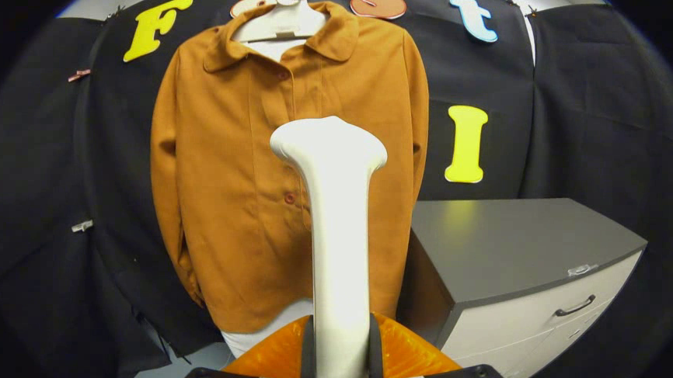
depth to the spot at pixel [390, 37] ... 32.7 cm
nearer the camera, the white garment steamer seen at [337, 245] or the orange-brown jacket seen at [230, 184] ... The white garment steamer
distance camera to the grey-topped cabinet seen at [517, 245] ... 29.2 cm
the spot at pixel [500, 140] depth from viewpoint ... 79.1 cm
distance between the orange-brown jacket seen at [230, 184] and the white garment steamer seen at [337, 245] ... 27.3 cm
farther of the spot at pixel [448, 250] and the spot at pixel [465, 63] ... The spot at pixel [465, 63]
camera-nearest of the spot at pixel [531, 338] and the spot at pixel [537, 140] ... The spot at pixel [531, 338]
